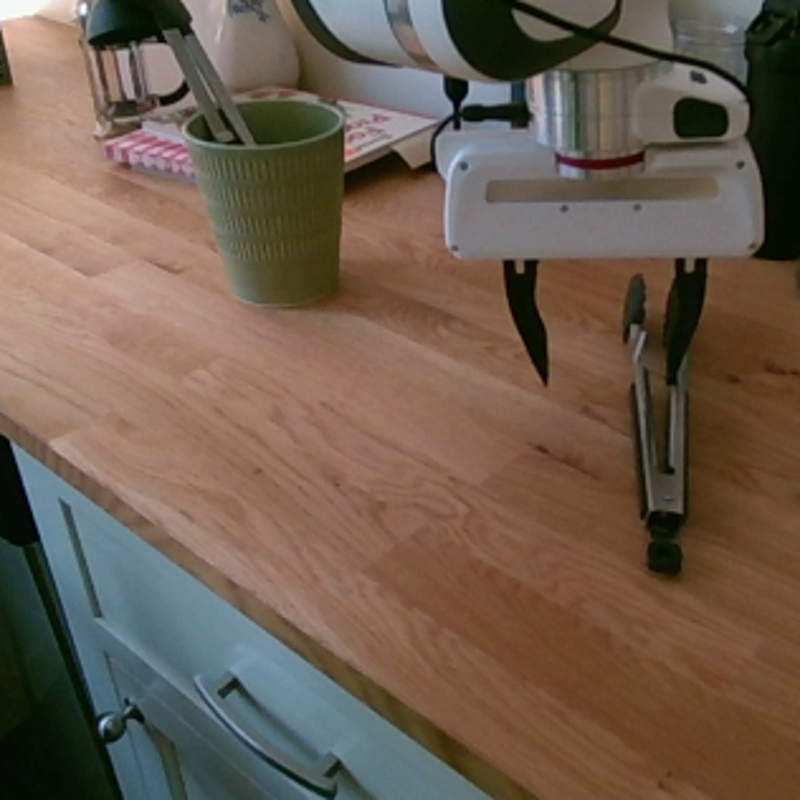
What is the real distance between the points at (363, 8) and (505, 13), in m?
0.088
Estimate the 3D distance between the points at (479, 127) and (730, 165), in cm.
15.4
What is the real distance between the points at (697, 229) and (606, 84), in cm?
11.1
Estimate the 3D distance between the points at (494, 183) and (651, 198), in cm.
9.7
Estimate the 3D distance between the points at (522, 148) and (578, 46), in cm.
10.5
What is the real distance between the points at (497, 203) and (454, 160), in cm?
3.7
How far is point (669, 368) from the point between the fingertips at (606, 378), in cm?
4.7
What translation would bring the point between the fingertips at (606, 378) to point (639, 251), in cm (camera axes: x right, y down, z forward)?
1.4, -8.0, -6.7
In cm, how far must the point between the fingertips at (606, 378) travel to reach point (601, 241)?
11.0
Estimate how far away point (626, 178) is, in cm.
60.1
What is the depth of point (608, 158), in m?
0.582
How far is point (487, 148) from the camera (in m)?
0.602
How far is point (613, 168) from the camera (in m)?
0.584
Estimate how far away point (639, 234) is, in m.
0.614
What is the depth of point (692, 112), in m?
0.559
